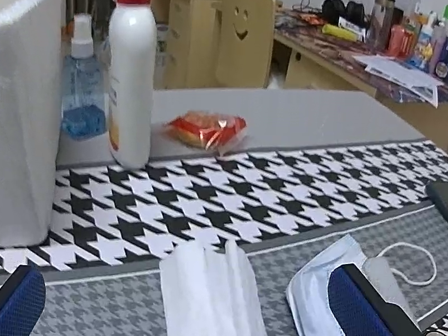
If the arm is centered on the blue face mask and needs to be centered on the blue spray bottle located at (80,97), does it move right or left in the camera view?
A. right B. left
B
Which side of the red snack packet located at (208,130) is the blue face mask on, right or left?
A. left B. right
B
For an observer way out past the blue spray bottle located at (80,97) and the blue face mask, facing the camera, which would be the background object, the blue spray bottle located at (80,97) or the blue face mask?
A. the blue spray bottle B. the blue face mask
B
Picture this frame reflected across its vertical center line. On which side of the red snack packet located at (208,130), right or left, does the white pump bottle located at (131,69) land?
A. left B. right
B
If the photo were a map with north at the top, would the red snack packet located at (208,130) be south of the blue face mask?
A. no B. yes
A
